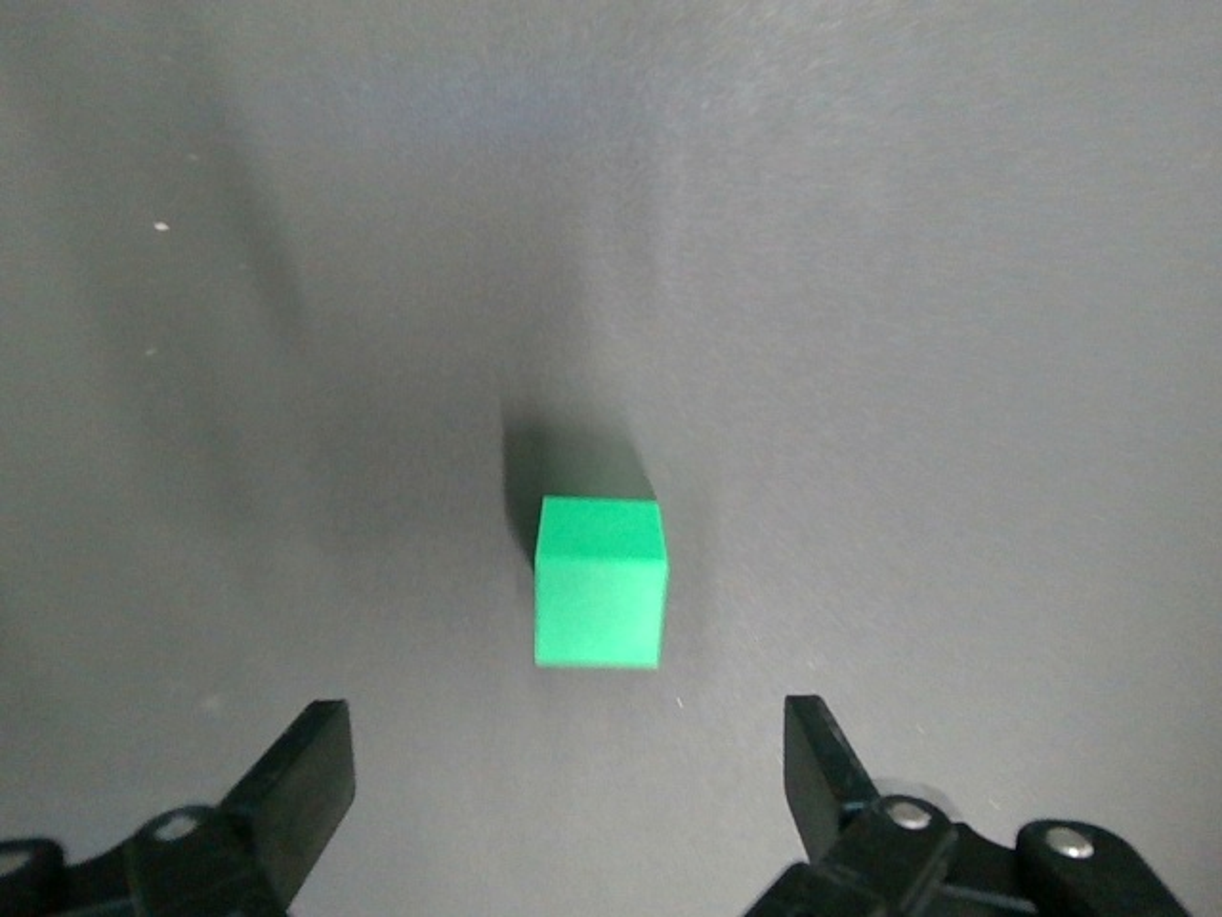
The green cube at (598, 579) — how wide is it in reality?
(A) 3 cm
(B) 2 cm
A
